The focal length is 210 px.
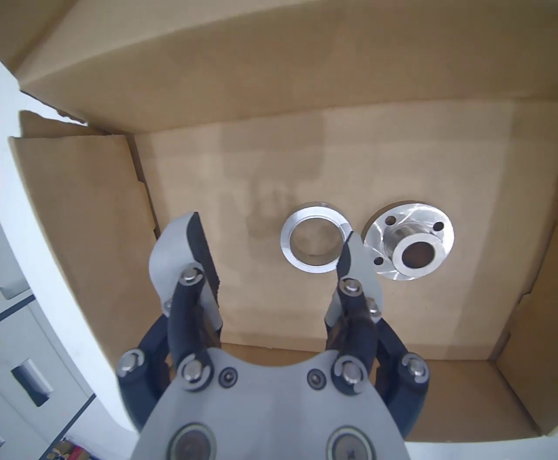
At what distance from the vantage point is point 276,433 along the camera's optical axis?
0.05 metres

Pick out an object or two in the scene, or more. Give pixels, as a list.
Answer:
- metal ring (310, 263)

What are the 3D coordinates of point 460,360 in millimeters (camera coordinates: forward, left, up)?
(167, -164, -111)

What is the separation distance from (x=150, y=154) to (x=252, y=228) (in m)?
0.10

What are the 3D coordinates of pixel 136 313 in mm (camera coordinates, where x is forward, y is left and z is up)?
(162, 108, -65)

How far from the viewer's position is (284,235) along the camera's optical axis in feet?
0.48

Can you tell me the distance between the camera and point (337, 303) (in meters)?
0.09

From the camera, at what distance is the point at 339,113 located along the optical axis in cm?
12.3

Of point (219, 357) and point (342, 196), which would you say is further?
point (342, 196)

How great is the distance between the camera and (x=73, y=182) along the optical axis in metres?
0.12

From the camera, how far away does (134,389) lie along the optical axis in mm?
62

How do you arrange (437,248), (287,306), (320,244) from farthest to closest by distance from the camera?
1. (287,306)
2. (320,244)
3. (437,248)

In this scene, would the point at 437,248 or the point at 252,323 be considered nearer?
the point at 437,248

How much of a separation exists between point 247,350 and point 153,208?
6.23 inches

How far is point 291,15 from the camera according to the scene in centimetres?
6.6

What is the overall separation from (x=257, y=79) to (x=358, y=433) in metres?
0.14

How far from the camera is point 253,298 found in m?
0.18

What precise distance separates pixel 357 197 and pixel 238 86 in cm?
9.7
